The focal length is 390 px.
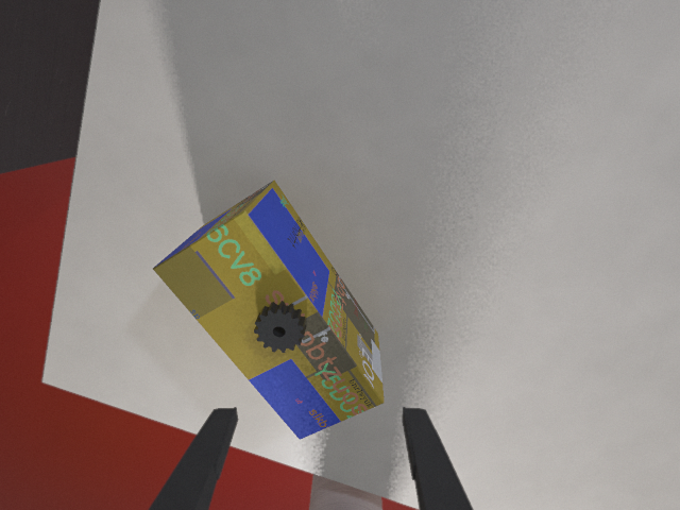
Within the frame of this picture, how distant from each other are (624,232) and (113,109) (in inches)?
14.42

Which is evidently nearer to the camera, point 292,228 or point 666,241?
point 292,228

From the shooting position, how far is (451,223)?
0.28 metres

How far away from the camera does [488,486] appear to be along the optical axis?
0.38 metres

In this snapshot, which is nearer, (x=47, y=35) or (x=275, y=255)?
(x=275, y=255)

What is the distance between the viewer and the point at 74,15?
668mm

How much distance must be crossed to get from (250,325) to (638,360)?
1.035 feet

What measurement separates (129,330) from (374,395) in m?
0.22

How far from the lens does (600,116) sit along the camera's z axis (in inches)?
9.82

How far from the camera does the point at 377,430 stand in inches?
14.19

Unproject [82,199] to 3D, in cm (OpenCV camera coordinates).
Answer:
(-19.0, -4.1, 28.6)

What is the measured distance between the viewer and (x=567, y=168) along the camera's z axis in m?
0.26

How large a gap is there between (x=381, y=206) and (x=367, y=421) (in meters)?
0.20

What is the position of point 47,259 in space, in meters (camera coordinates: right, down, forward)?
(-0.860, 0.014, 1.138)

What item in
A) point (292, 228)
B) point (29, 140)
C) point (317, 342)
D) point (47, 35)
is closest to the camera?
point (317, 342)

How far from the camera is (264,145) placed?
10.44 inches

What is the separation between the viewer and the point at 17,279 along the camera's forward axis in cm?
116.8
